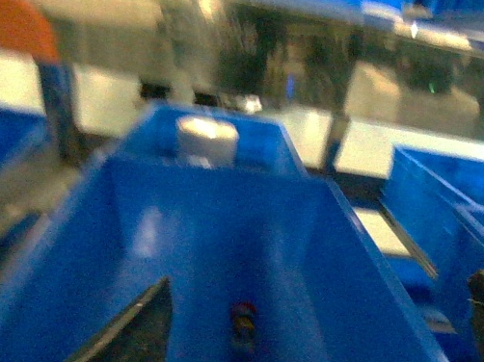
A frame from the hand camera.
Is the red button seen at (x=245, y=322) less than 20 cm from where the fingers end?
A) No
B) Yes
A
